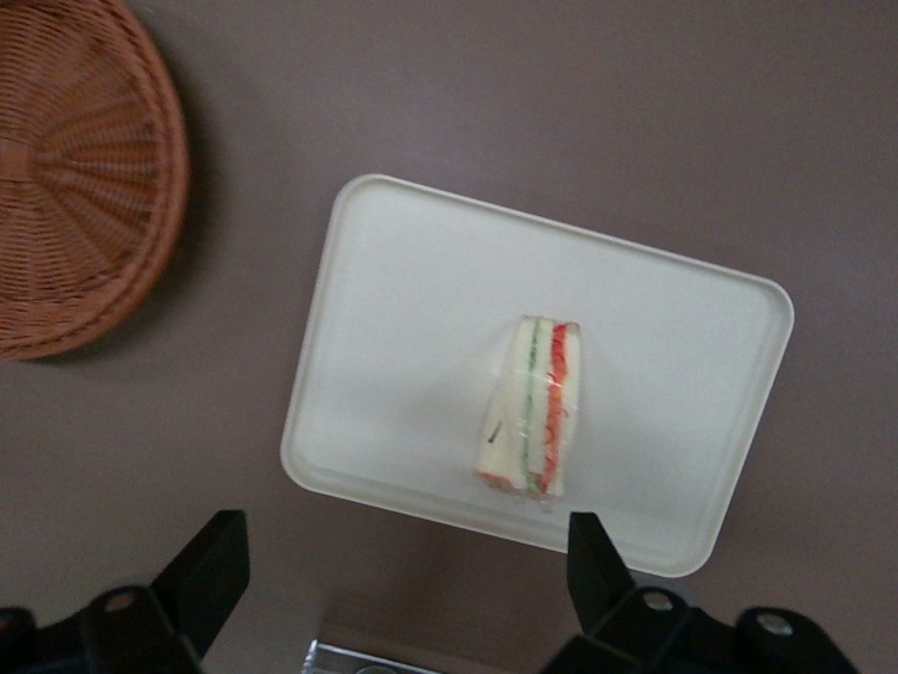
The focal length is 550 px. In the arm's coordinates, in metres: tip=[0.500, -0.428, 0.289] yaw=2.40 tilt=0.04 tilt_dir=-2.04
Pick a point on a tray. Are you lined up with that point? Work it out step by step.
Tray: at (431, 274)
Spot straight below the gripper: (439, 363)
Gap right in the image ~ -0.005 m
Gap up in the image ~ 0.072 m
Image right, in the arm's axes = (cos(yaw), sin(yaw)) = (cos(2.40), sin(2.40)) = (-0.737, 0.675)
Image up, in the arm's axes = (-sin(yaw), cos(yaw)) = (-0.675, -0.737)
Move = gap right * image right + gap up * image up = -0.005 * (-0.737, 0.675) + 0.072 * (-0.675, -0.737) = (-0.045, -0.056) m
Goal = tip + move = (0.500, -0.428) + (-0.045, -0.056) = (0.455, -0.484) m
Length of the move = sqrt((-0.045)**2 + (-0.056)**2) = 0.072 m
Lined up (within 0.02 m)? 0.072 >= 0.02, so no
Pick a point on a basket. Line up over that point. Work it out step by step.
Basket: at (91, 122)
Spot straight below the gripper: (439, 363)
Gap right in the image ~ -0.259 m
Gap up in the image ~ 0.188 m
Image right, in the arm's axes = (cos(yaw), sin(yaw)) = (cos(2.40), sin(2.40)) = (-0.737, 0.675)
Image up, in the arm's axes = (-sin(yaw), cos(yaw)) = (-0.675, -0.737)
Move = gap right * image right + gap up * image up = -0.259 * (-0.737, 0.675) + 0.188 * (-0.675, -0.737) = (0.064, -0.313) m
Goal = tip + move = (0.500, -0.428) + (0.064, -0.313) = (0.564, -0.741) m
Length of the move = sqrt(0.064**2 + (-0.313)**2) = 0.319 m
Lined up already (within 0.02 m)? 0.319 >= 0.02, so no
